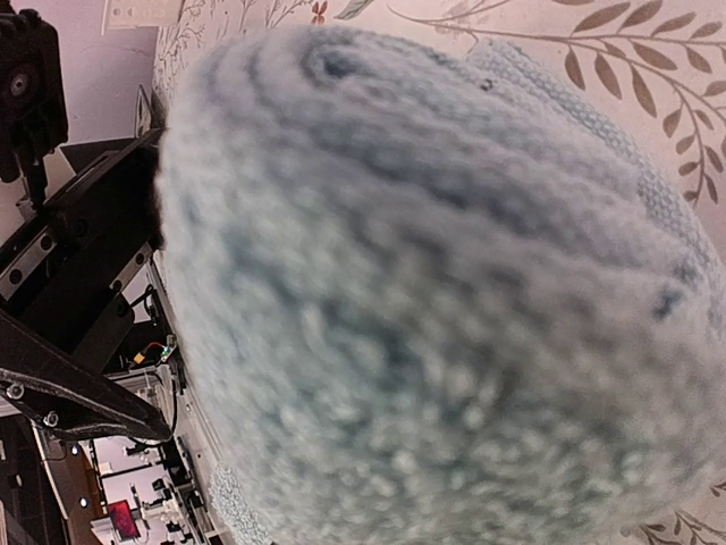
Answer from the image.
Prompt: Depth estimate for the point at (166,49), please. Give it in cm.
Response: ~38.6 cm.

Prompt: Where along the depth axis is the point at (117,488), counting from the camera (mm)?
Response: ~2695 mm.

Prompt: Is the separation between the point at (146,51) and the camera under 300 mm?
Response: No.

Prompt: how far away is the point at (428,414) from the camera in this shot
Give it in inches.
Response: ~2.2 in.

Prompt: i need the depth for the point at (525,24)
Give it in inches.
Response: ~2.7 in.

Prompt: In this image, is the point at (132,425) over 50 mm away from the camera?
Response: Yes.

